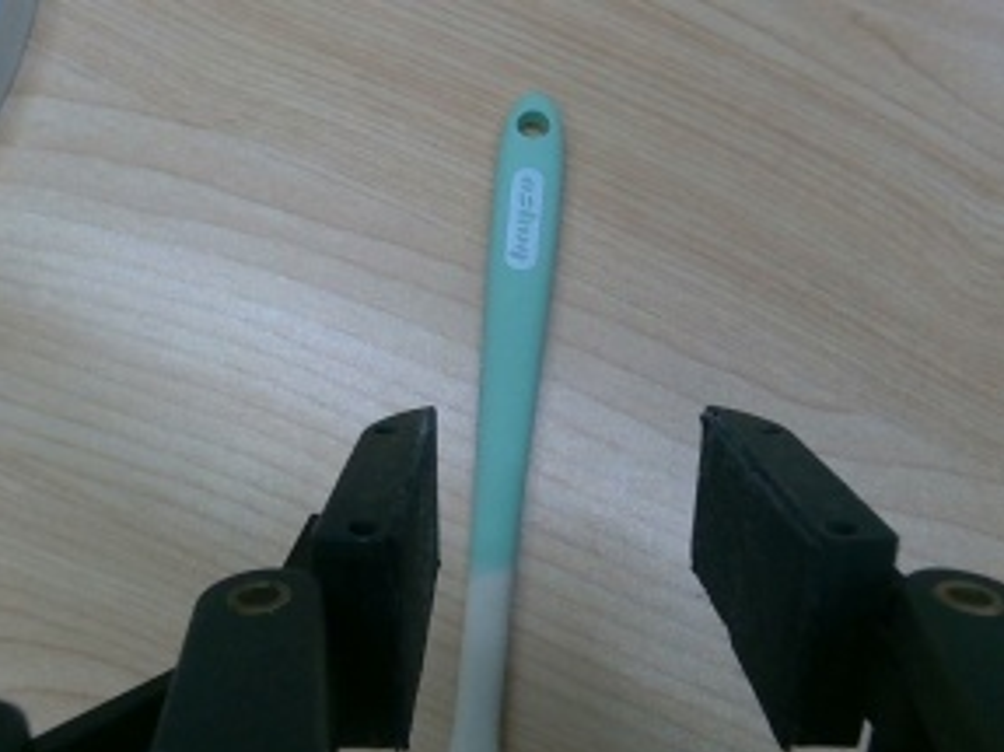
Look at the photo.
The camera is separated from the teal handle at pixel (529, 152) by 0.171 metres.
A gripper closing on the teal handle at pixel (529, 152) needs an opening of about 0.013 metres.
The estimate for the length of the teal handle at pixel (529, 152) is 0.108 metres.
